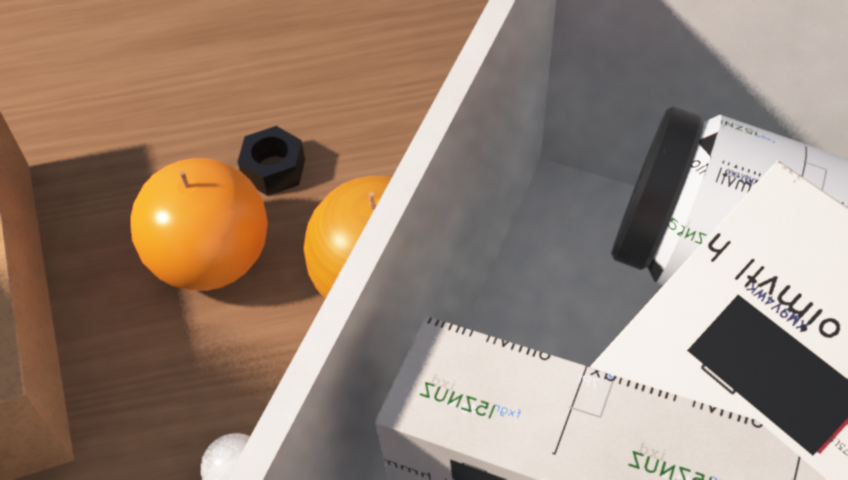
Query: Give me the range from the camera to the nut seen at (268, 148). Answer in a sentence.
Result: The range from the camera to the nut seen at (268, 148) is 57.6 centimetres.
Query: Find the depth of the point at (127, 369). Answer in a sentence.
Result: Relative to the camera, the point at (127, 369) sits at a depth of 50.6 centimetres.
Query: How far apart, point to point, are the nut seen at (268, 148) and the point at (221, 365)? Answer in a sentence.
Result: The segment joining the nut seen at (268, 148) and the point at (221, 365) has a length of 13.3 centimetres.
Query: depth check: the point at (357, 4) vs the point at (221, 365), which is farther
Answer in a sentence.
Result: Between the point at (357, 4) and the point at (221, 365), the more distant from the lens is the point at (357, 4).
